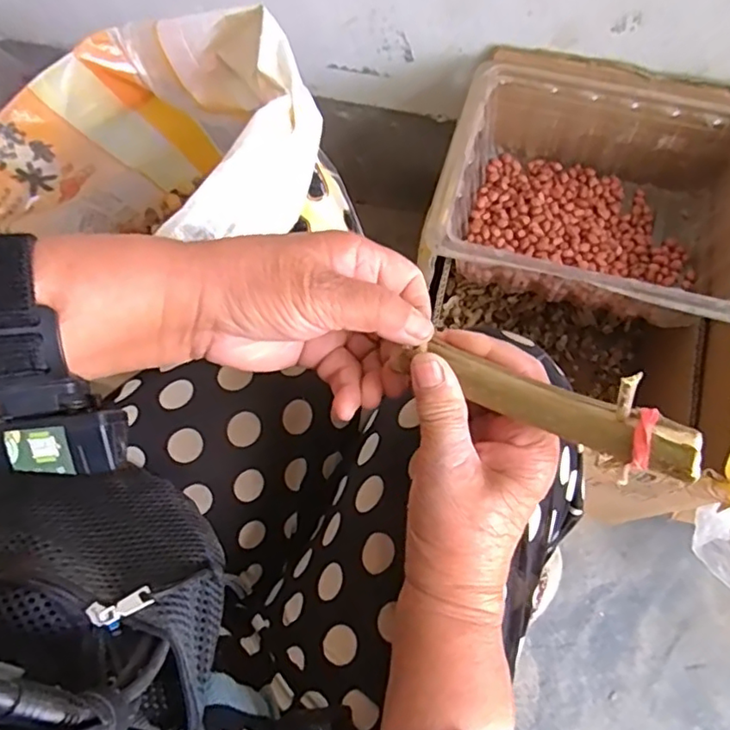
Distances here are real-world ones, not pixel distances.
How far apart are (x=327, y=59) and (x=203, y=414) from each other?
504mm

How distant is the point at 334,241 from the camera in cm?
29.4

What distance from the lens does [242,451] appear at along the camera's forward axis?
15.23 inches

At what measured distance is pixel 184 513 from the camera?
1.063 feet

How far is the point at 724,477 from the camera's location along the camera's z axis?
48.2 cm

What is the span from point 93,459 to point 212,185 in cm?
21.8

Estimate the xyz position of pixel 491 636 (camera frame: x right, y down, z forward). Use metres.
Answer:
(0.058, 0.125, 0.263)

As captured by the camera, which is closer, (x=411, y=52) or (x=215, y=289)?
(x=215, y=289)

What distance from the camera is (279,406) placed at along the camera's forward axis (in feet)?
1.301

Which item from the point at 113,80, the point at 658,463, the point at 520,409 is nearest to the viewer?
the point at 658,463

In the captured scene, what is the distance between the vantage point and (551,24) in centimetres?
59.5

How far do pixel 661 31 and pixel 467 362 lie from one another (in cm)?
50.7

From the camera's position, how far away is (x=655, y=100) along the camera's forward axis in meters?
0.605

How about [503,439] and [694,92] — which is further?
[694,92]

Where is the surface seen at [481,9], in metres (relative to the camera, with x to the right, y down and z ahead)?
(0.116, -0.354, 0.597)

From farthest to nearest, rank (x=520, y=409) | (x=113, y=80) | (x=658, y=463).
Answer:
(x=113, y=80), (x=520, y=409), (x=658, y=463)

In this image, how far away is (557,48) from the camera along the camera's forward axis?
0.616 meters

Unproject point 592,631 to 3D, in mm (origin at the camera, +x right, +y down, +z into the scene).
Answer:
(287, 336, 715)

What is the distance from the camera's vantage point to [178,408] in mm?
387

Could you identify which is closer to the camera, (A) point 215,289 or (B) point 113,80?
(A) point 215,289

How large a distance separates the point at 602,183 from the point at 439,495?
1.878 ft

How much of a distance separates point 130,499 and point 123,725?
0.452 ft

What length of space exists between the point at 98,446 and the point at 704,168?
711 mm
